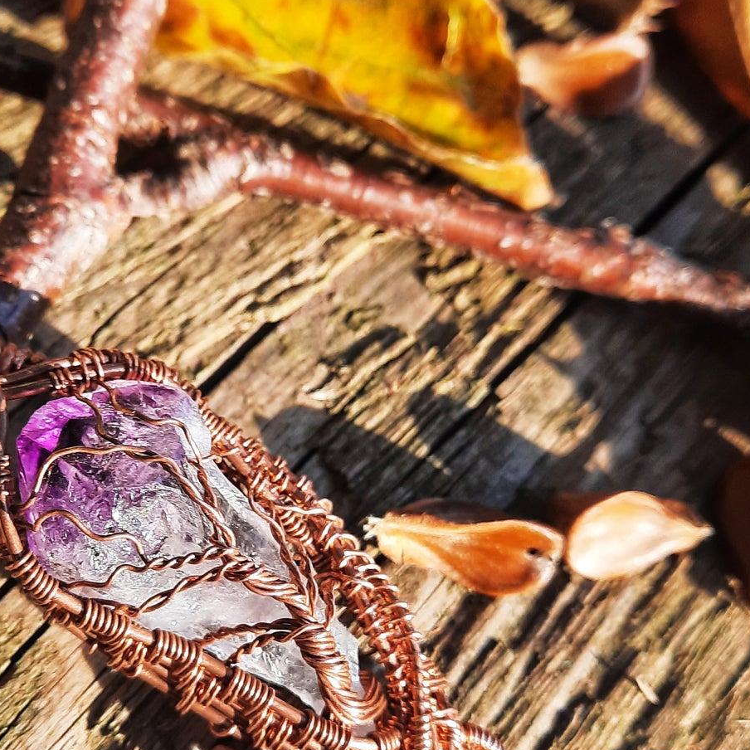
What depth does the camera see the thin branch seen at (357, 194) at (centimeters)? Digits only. 11.5
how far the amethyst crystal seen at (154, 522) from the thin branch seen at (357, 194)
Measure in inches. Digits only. 1.5
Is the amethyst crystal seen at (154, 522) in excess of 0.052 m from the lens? Yes.
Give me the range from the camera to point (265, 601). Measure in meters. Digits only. 0.094
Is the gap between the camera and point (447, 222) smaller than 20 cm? Yes.
